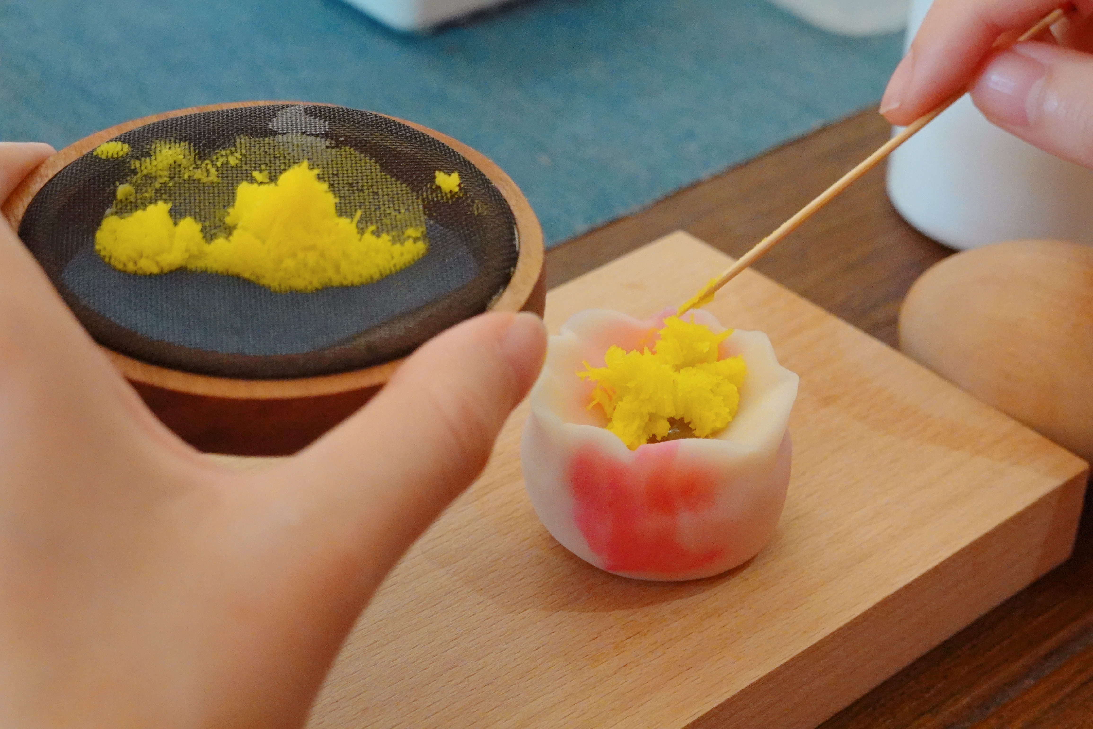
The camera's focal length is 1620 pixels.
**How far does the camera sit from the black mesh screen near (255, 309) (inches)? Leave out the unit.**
10

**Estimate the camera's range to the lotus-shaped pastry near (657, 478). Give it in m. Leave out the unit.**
0.29

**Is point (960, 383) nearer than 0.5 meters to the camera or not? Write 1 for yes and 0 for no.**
1

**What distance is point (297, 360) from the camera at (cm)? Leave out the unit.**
24

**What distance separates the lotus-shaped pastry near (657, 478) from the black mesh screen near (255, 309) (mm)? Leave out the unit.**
83

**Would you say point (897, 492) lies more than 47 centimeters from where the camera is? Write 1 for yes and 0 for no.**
0

